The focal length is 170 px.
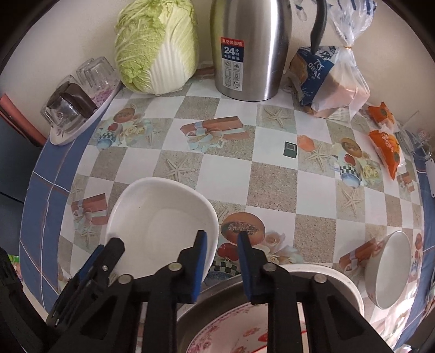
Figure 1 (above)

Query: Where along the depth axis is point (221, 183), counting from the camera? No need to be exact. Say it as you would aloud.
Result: two hundred thirteen millimetres
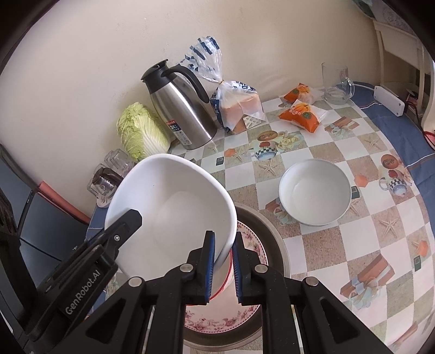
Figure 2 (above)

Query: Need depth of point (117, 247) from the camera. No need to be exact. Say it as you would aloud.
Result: one hundred six millimetres
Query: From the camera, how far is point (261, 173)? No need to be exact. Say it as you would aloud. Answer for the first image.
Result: two hundred fifteen millimetres
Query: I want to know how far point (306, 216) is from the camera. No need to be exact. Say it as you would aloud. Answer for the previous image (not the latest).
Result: one hundred ninety-five millimetres
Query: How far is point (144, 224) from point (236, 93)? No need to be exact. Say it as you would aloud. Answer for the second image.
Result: three hundred sixty-one millimetres
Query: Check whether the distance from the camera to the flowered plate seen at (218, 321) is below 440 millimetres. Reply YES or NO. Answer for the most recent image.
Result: YES
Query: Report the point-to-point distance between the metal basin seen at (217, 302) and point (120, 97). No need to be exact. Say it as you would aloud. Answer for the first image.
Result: four hundred twelve millimetres
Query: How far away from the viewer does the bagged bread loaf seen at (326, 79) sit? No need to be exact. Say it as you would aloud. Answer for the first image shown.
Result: one hundred sixty-three millimetres
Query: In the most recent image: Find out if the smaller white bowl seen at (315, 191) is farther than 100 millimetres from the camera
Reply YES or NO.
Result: YES
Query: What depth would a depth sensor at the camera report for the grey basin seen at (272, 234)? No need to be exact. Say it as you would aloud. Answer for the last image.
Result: two hundred six millimetres
